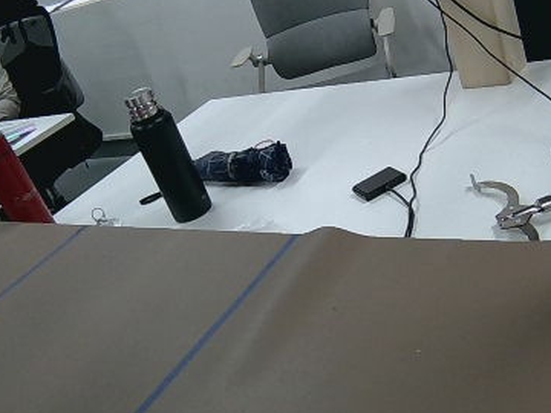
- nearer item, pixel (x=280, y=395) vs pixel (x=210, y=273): Pixel (x=280, y=395).
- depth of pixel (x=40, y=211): 1253mm.
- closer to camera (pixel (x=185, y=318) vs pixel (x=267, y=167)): Pixel (x=185, y=318).
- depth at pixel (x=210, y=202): 1238mm.
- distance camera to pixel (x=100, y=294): 860mm.
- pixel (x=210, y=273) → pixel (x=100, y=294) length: 149mm.
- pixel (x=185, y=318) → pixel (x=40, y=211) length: 612mm.
